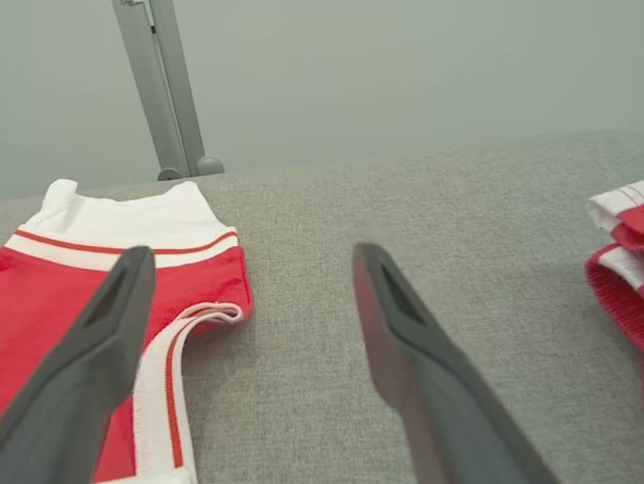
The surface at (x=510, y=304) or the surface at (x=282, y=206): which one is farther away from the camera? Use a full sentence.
Of the two, the surface at (x=510, y=304) and the surface at (x=282, y=206), the farther is the surface at (x=282, y=206).
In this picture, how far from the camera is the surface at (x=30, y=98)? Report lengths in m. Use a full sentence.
In camera coordinates, the surface at (x=30, y=98) has a depth of 0.628m.
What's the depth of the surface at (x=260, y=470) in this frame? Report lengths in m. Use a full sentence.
The z-distance from the camera to the surface at (x=260, y=470) is 0.192m.
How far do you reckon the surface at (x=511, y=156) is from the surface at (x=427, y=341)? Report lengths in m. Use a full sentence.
The vector from the surface at (x=511, y=156) to the surface at (x=427, y=341) has a length of 0.350m.
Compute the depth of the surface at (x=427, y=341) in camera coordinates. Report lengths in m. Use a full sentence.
From where the picture was taken, the surface at (x=427, y=341) is about 0.085m away.
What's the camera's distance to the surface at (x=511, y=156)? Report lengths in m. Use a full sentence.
The distance from the camera to the surface at (x=511, y=156) is 0.403m.
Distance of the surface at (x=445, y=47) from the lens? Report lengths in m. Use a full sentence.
The surface at (x=445, y=47) is at a depth of 0.654m.
